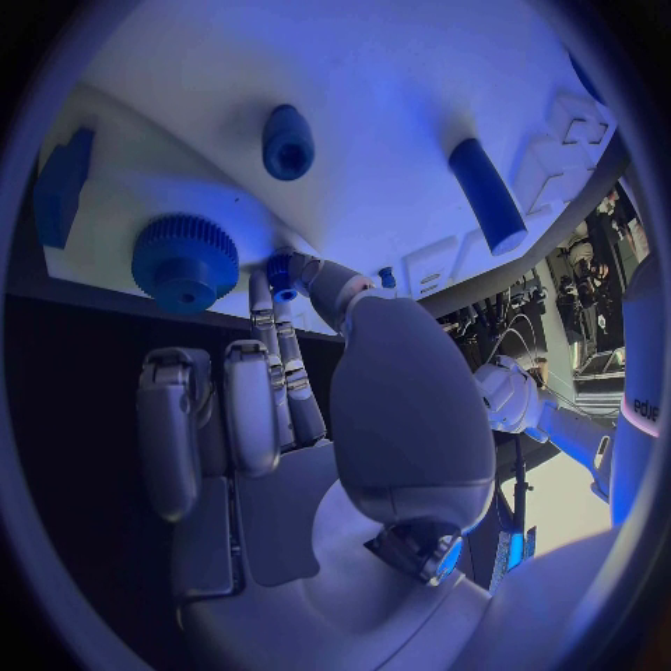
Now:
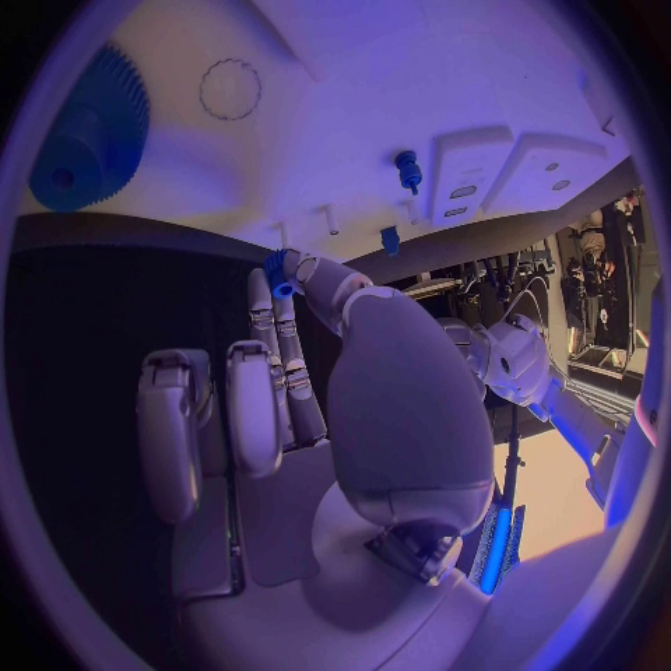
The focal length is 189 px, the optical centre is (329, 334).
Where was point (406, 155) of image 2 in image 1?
[384, 271]
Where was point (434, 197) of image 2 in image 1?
[409, 284]
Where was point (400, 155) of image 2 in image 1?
[381, 271]
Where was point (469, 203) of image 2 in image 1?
[437, 282]
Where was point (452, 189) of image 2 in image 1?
[421, 279]
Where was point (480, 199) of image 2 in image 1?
[446, 275]
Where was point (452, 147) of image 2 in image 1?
[414, 261]
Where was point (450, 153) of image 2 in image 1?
[414, 265]
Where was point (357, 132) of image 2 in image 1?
[352, 267]
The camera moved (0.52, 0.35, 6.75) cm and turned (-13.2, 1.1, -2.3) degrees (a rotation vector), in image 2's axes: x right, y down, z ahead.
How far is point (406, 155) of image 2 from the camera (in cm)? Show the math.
In image 1: (384, 271)
Lens distortion: too large to triangulate
Depth by eye ≈ 9.0 cm
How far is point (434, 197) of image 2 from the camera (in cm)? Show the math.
In image 1: (409, 284)
Lens distortion: too large to triangulate
Depth by eye ≈ 13.2 cm
